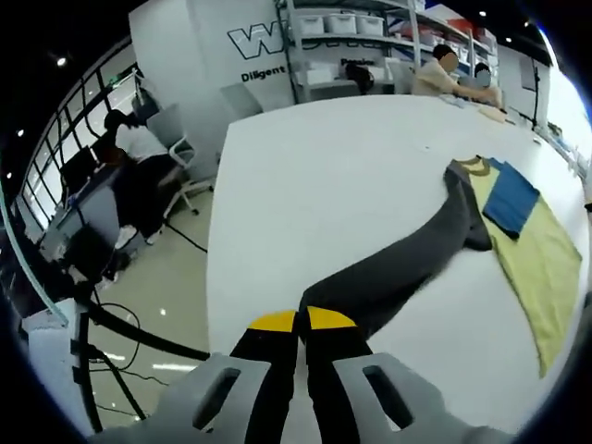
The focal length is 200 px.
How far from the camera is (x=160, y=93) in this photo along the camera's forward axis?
1283 mm

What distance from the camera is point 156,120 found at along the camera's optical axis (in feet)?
4.140

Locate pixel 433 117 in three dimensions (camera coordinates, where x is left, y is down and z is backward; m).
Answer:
(-0.493, -0.389, -0.527)

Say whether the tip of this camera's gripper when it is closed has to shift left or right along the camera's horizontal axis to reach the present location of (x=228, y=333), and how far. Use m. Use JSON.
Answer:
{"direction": "left", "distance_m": 0.073}

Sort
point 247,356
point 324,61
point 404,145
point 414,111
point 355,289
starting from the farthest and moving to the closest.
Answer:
point 324,61, point 414,111, point 404,145, point 355,289, point 247,356

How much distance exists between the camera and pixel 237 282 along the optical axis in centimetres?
21.7

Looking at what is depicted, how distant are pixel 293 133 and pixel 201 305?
106.8 centimetres

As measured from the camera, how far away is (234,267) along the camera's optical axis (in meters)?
0.232

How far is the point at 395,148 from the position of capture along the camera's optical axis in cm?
37.5

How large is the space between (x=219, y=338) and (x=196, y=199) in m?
1.853

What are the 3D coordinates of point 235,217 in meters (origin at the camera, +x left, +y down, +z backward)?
(0.103, -0.007, -0.298)

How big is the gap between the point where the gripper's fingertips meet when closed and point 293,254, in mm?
109

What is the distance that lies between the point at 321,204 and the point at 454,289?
214 mm

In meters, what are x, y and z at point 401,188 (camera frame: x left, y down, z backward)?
(-0.162, -0.054, -0.282)

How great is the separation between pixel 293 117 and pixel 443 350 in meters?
0.710

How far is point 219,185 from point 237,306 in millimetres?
266

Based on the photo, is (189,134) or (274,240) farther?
(189,134)

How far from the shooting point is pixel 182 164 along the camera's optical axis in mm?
1312

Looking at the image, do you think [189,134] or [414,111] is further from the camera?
[189,134]

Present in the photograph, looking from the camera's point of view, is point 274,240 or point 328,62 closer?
point 274,240

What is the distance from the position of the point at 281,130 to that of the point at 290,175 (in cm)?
26.0

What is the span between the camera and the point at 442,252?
0.175 metres

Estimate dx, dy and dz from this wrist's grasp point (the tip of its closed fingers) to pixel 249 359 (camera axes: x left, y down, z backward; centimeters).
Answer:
(1.7, 0.3, 6.3)

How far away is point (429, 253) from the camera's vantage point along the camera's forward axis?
17.2 centimetres

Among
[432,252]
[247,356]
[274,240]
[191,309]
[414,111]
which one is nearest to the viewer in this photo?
[247,356]

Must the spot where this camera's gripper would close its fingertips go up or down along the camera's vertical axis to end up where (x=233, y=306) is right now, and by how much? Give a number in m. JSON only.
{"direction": "down", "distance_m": 0.044}

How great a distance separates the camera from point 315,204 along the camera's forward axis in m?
0.286
